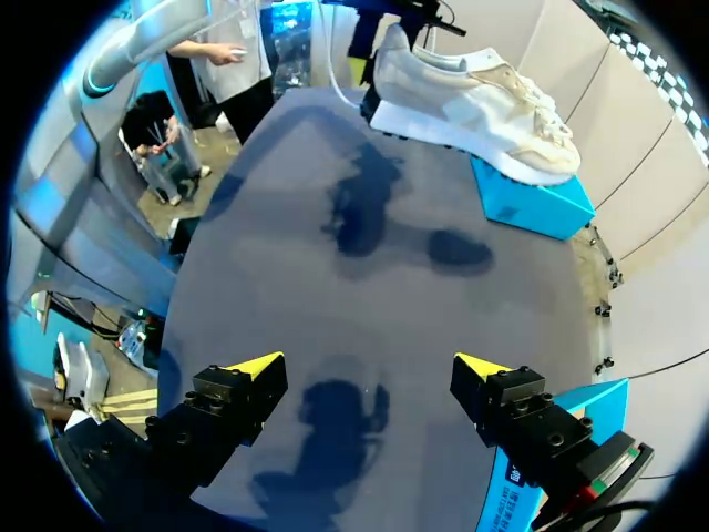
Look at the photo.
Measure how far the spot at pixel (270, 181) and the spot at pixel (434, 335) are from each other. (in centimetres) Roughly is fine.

roughly 47 centimetres

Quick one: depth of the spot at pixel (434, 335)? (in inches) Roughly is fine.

I'd say 14 inches.

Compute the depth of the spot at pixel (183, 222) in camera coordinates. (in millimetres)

I'd estimate 842 millimetres.

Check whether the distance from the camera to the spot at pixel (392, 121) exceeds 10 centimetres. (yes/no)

yes

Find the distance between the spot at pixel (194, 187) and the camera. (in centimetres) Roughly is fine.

The depth is 137 centimetres.

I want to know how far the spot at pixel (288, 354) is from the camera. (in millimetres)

The depth is 334 millimetres.

